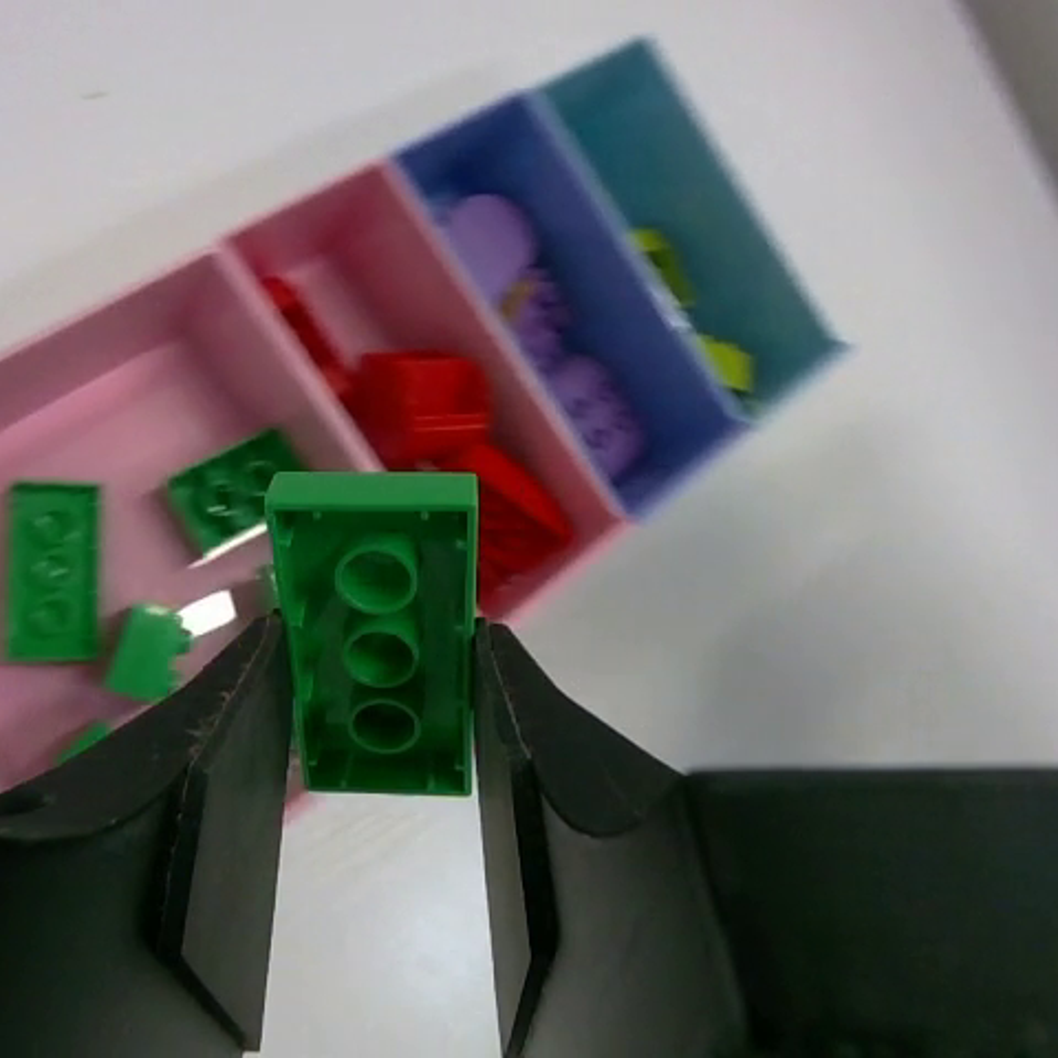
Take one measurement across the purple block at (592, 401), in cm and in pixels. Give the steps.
Physical size ≈ 5.5 cm
Opposite edges: (568, 360), (629, 464)
Size in pixels = √((629 − 568)² + (464 − 360)²) = 121 px
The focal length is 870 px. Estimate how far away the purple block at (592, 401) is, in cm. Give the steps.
Depth = focal length × physical size ÷ size in pixels = 870 × 5.5 ÷ 121 = 39.5 cm
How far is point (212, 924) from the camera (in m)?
0.088
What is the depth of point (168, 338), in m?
0.337
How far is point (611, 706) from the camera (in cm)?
39.0
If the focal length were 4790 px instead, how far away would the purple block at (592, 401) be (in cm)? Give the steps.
Depth = focal length × physical size ÷ size in pixels = 4790 × 5.5 ÷ 121 = 217.7 cm
